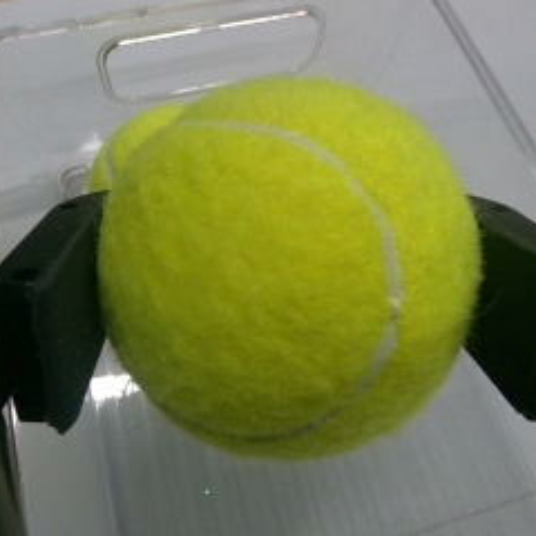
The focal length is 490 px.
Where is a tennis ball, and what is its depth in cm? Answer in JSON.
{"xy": [289, 244], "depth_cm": 7.2}
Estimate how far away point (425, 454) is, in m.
0.178
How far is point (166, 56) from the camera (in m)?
0.250
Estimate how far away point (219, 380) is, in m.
0.078
